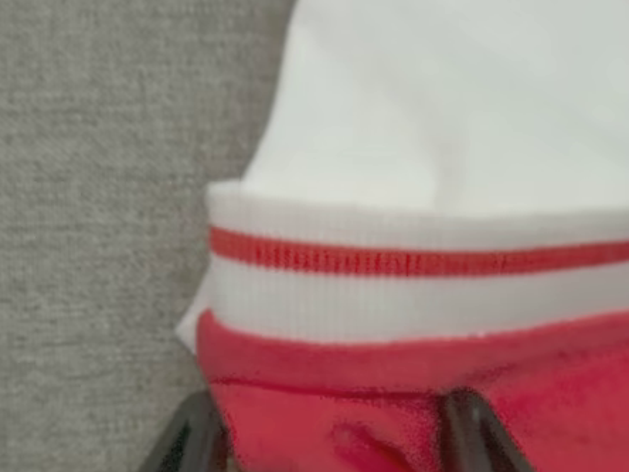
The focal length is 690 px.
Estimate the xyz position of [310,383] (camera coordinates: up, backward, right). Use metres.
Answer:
(-0.021, -0.097, 0.000)

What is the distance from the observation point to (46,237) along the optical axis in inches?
4.04

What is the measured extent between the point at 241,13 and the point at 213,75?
0.013 m

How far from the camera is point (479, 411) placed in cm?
9.4

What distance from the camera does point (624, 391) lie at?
10.6 cm

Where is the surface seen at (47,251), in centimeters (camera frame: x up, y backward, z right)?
(-0.2, -10.2, -3.8)

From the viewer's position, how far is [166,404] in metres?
0.095

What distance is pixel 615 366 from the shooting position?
10.8 cm

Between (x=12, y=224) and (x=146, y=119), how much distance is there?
0.026 metres

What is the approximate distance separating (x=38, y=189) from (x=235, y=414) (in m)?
0.044

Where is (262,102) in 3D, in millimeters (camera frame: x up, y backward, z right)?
(21, -117, -8)

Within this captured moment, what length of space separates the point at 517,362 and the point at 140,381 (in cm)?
5.6

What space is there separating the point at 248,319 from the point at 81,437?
0.028 metres

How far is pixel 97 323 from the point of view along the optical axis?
0.324ft

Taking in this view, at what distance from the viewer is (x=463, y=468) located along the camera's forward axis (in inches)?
3.32

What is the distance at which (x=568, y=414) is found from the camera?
0.103m

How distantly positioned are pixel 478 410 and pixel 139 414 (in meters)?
0.048

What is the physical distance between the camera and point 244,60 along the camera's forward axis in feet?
0.394
